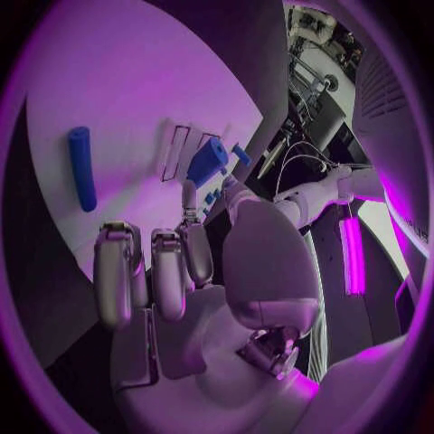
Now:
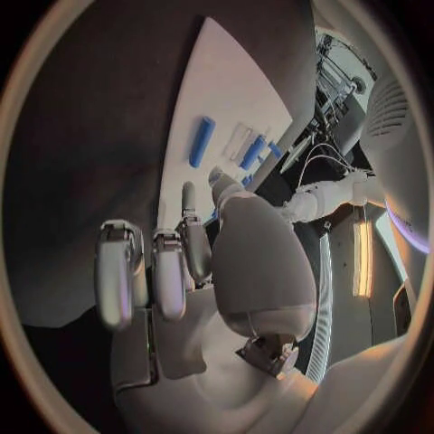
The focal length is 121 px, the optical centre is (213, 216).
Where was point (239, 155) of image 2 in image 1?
[179, 172]
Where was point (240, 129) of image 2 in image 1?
[171, 132]
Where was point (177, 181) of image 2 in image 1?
[88, 230]
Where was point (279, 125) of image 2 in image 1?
[246, 123]
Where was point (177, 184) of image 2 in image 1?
[91, 234]
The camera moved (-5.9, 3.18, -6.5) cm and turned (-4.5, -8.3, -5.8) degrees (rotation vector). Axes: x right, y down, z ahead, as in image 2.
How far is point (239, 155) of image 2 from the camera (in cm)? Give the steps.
In image 1: (179, 172)
Lens distortion: too large to triangulate
Depth by eye ≈ 19.9 cm
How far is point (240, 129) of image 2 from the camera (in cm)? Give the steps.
In image 1: (171, 132)
Lens distortion: too large to triangulate
Depth by eye ≈ 16.2 cm
